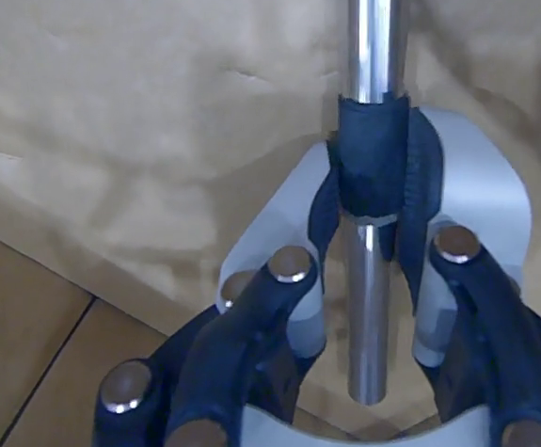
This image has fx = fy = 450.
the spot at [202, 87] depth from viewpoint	12.6 centimeters
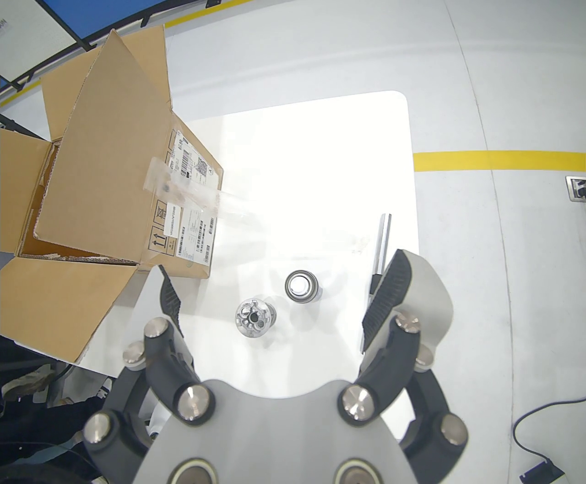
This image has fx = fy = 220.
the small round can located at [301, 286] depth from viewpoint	27.4 centimeters
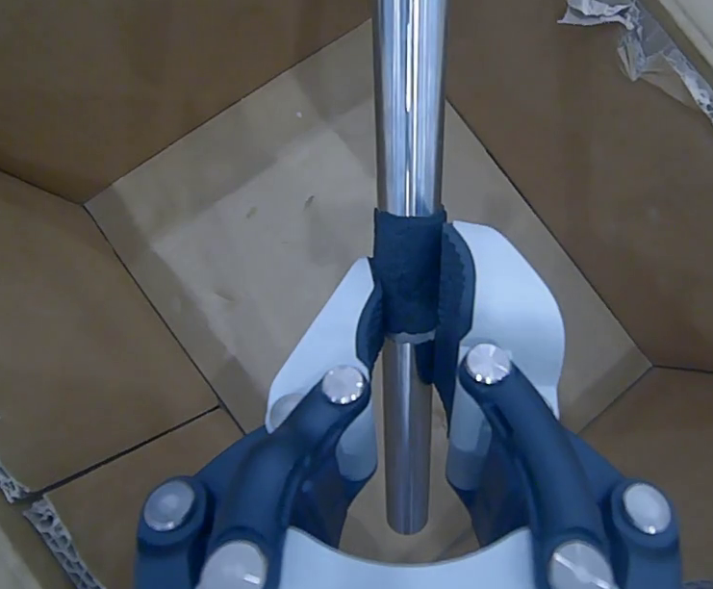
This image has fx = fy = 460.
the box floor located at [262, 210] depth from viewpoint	27.9 centimeters
